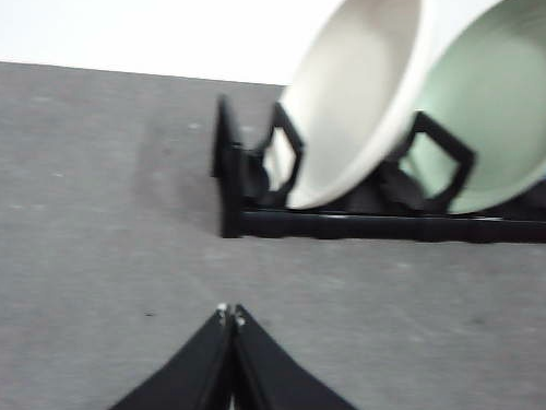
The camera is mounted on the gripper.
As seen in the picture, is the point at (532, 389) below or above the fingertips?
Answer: below
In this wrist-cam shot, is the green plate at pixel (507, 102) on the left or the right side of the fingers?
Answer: right
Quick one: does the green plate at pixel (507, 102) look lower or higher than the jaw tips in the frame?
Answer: higher
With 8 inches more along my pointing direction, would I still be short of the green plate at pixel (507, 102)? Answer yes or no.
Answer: yes
